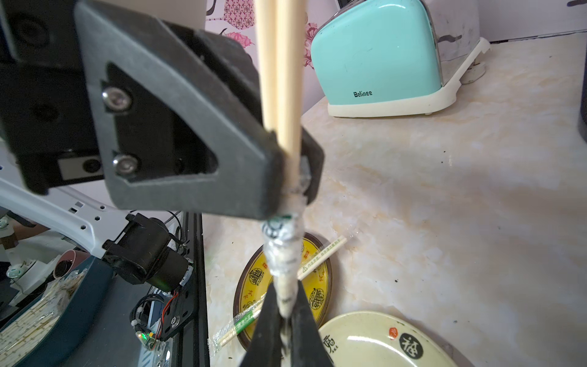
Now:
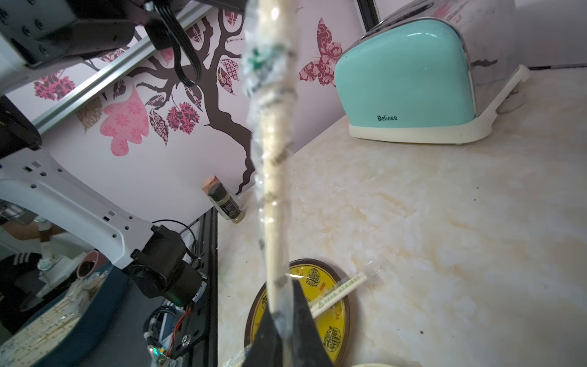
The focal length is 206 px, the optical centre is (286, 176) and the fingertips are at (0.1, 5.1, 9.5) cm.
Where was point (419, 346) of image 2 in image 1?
[393, 293]
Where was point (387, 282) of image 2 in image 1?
[365, 243]
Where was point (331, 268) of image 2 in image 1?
[314, 237]
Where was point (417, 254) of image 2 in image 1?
[391, 215]
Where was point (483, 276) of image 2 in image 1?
[448, 227]
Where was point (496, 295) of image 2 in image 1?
[459, 241]
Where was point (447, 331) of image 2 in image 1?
[418, 277]
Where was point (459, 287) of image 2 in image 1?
[428, 238]
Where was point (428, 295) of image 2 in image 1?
[401, 248]
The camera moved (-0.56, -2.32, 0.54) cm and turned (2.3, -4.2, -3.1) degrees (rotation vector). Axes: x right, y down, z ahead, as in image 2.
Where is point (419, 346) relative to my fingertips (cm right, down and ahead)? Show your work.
Match in image 1: (393, 293)
Lens distortion: small, but non-square pixels can throw off triangulation
Depth ≈ 19.7 cm
Right of the camera ≈ 12.8 cm
Down from the camera ≈ 15.2 cm
From the fingertips = (right, down, depth) - fingertips = (12.8, 15.2, 19.7) - (0.1, 5.1, 9.5) = (12.7, 10.1, 10.2) cm
Between the fingers? no
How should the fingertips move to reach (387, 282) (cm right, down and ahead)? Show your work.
Match in image 1: (365, 243)
Lens distortion: small, but non-square pixels can throw off triangulation
Depth ≈ 25.1 cm
Right of the camera ≈ 12.4 cm
Down from the camera ≈ 12.1 cm
From the fingertips = (right, down, depth) - fingertips = (12.4, 12.1, 25.1) - (0.1, 5.1, 9.5) = (12.3, 7.0, 15.6) cm
Between the fingers? no
